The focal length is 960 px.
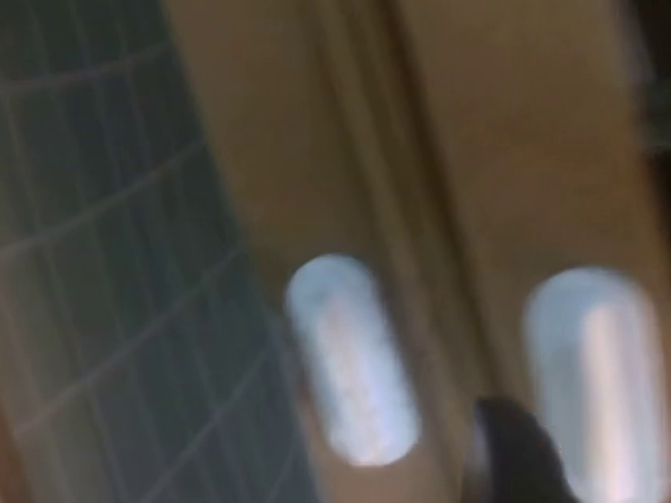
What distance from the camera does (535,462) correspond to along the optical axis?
0.096 metres

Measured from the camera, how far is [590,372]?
0.470ft

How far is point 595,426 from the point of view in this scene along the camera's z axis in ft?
0.475

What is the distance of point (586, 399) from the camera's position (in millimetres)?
144

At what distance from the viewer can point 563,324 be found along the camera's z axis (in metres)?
0.143

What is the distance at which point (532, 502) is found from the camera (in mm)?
88

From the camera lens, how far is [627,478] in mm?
144

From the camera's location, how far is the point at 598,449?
145 millimetres

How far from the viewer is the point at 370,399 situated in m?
0.163
